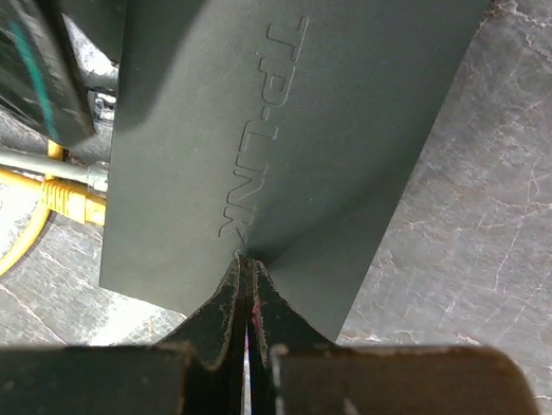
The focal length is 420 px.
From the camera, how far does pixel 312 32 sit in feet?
0.385

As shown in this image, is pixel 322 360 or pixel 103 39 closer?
pixel 322 360

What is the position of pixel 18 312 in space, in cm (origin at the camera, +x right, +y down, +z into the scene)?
(-14.0, 5.7, 21.5)

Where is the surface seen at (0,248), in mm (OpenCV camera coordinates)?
(-139, 20, 199)

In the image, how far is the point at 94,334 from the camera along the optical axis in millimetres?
214

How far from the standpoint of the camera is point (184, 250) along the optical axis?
0.491ft

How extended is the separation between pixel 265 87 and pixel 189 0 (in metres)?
0.032

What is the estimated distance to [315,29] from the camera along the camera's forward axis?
0.384ft

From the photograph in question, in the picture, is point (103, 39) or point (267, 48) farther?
point (103, 39)

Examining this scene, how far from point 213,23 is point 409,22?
0.179ft

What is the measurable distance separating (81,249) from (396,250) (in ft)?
0.470

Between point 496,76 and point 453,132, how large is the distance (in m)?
0.022

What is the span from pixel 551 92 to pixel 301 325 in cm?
11.9

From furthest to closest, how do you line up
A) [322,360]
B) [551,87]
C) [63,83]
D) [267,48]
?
1. [551,87]
2. [267,48]
3. [63,83]
4. [322,360]

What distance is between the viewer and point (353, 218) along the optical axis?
13.9 cm

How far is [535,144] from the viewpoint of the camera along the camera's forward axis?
149 mm

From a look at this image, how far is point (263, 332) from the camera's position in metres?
0.085

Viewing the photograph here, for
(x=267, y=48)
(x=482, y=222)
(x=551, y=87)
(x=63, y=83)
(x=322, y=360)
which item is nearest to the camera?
(x=322, y=360)

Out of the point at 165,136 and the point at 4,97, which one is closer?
the point at 4,97

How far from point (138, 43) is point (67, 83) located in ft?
0.103

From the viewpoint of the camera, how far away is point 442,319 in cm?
18.3

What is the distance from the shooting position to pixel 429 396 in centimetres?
3.2

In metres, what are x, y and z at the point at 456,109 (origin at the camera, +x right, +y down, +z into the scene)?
(0.063, -0.034, 0.148)
